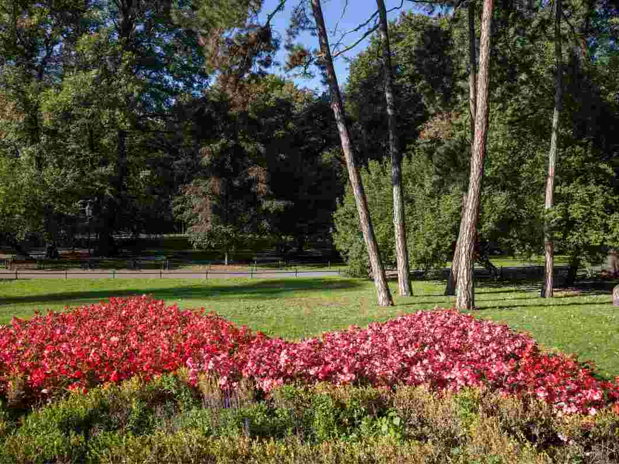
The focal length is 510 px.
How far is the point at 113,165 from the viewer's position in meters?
35.3

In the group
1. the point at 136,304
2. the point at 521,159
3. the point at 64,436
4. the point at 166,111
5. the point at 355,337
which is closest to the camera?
the point at 64,436

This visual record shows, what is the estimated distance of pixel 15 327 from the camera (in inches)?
329

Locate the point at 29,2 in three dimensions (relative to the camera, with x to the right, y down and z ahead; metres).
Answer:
(-18.56, -15.28, 33.95)

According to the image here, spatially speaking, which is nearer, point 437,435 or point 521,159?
point 437,435

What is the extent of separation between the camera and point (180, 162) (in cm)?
3706

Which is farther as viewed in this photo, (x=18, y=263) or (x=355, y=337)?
(x=18, y=263)

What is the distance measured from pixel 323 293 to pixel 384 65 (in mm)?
8693

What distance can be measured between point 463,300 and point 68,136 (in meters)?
32.0

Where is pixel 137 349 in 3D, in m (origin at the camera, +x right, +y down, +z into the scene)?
(-2.39, 1.64, 7.11)

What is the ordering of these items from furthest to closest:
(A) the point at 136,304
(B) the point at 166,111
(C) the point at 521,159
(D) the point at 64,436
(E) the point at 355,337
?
(B) the point at 166,111 → (C) the point at 521,159 → (A) the point at 136,304 → (E) the point at 355,337 → (D) the point at 64,436

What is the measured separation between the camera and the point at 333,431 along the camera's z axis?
443 cm

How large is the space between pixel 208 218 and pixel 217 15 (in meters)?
21.5

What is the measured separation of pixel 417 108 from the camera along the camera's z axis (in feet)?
119

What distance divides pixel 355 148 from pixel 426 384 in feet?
119

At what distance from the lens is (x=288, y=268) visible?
33.8 meters

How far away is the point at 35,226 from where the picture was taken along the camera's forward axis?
3175 centimetres

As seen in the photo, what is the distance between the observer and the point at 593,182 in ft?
58.5

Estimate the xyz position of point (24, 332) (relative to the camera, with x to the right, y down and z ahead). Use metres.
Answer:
(-4.55, 1.60, 8.16)

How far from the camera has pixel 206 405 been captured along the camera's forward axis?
5.19 meters

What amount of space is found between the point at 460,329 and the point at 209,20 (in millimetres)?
10848

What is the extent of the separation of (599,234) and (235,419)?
54.2ft

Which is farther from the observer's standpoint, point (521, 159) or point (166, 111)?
point (166, 111)
